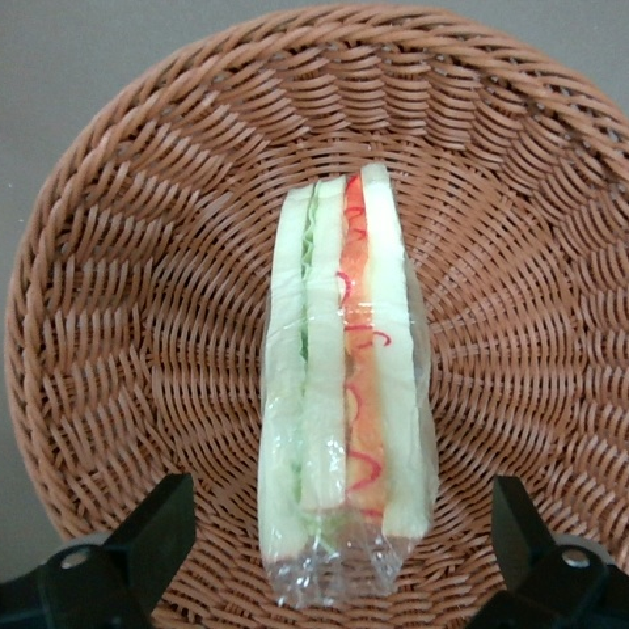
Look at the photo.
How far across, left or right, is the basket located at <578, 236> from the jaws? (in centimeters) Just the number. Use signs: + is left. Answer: -10.0
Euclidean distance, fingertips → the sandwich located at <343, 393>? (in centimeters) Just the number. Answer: 3.2
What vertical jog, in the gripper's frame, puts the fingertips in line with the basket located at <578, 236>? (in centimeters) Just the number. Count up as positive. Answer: 7.9
